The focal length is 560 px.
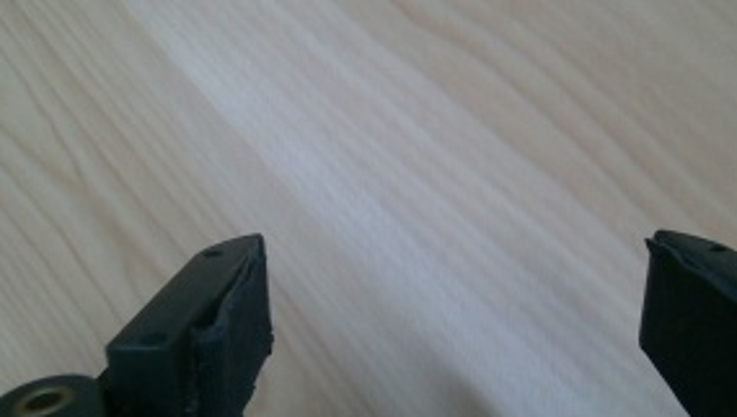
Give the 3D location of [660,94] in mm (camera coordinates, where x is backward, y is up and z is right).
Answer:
(-184, 39, 99)

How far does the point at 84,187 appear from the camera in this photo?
5.39 inches

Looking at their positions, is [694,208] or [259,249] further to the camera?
[694,208]

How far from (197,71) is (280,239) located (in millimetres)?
55

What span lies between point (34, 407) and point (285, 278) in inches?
2.83

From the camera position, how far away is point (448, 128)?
162 mm

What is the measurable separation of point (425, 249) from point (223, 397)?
7.9 centimetres

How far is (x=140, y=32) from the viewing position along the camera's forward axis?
0.160 metres

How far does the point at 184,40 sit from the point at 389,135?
63 mm

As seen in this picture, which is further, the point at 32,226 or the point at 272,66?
the point at 272,66

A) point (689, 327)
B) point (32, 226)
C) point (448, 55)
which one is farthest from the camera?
point (448, 55)

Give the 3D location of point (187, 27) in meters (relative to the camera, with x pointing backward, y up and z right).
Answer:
(-0.164, 0.051, -0.051)

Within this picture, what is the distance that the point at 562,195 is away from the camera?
158mm

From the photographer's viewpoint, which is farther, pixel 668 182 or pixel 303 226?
pixel 668 182

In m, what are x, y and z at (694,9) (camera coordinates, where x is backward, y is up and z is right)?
(-0.209, 0.077, 0.125)

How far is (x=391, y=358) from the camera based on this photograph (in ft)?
0.422

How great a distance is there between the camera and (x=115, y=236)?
0.435ft

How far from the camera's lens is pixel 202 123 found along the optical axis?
0.150 meters

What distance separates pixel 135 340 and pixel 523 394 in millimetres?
94

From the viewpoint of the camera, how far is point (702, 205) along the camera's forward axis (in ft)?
0.539

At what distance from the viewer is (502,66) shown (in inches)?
6.99

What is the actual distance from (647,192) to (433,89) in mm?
72

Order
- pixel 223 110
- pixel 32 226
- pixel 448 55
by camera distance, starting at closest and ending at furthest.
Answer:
1. pixel 32 226
2. pixel 223 110
3. pixel 448 55
